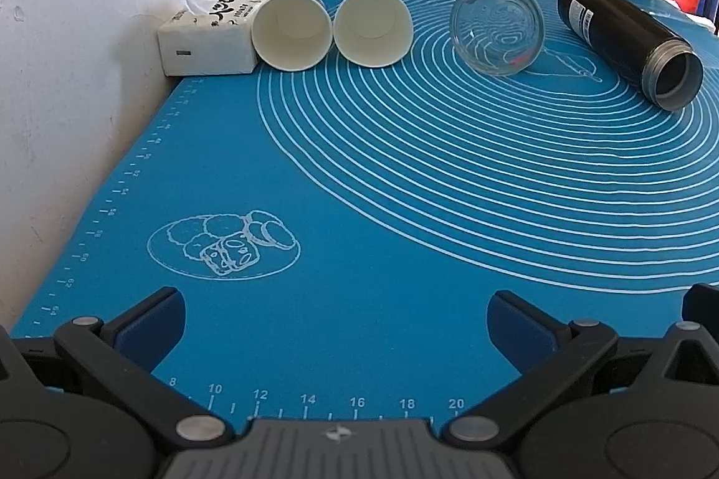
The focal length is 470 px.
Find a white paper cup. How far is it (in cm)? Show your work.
Pixel: (375, 30)
Edge pixels: (333, 28), (413, 28)
Size in the image = 413 - 333 = 80 px
Actual size ≈ 6.8 cm
Distance from the camera = focal length × actual size / size in the image = 470 × 6.8 / 80 = 40.0 cm
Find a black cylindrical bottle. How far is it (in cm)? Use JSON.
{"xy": [648, 55], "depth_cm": 30.9}
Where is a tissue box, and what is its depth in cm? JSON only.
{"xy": [195, 44], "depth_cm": 38.6}
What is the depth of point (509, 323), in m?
0.121
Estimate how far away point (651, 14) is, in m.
0.552
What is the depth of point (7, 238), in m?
0.220
